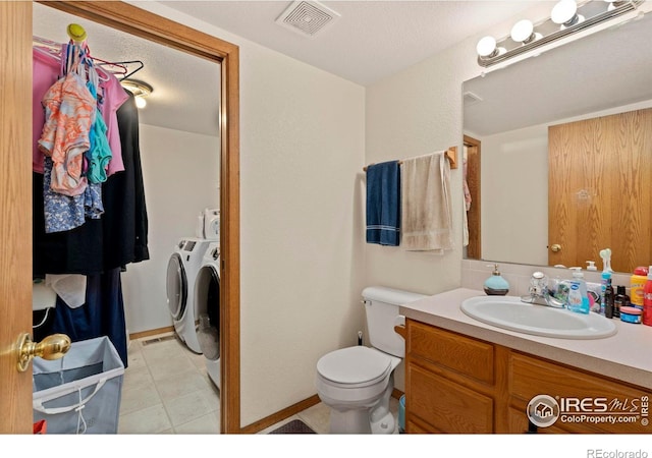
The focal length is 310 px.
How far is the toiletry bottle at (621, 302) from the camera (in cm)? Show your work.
Opposite edges: (619, 285), (618, 317)
Real size ≈ 12.2 cm
Size in the image = √((619 - 618)² + (317 - 285)²) = 32 px
Distance from the camera = focal length · real size / size in the image = 310 · 12.2 / 32 = 118.2 cm
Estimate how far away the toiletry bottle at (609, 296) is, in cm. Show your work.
Opposite edges: (609, 279), (609, 318)
Real size ≈ 15.2 cm
Size in the image = 318 - 279 = 39 px
Distance from the camera = focal length · real size / size in the image = 310 · 15.2 / 39 = 120.8 cm
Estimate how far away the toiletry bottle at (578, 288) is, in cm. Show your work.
Opposite edges: (579, 267), (578, 312)
Real size ≈ 18.0 cm
Size in the image = √((579 - 578)² + (312 - 267)²) = 45 px
Distance from the camera = focal length · real size / size in the image = 310 · 18.0 / 45 = 124.0 cm
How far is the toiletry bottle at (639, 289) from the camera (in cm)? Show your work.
Opposite edges: (641, 266), (634, 306)
Real size ≈ 15.0 cm
Size in the image = √((641 - 634)² + (306 - 266)²) = 41 px
Distance from the camera = focal length · real size / size in the image = 310 · 15.0 / 41 = 113.4 cm
